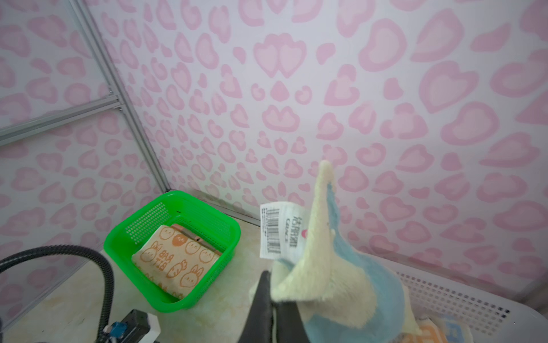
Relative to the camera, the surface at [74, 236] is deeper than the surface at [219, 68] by 17 centimeters.
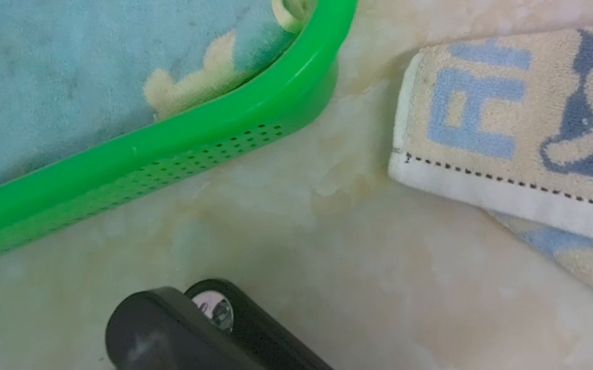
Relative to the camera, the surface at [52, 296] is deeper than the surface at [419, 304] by 8 centimeters.
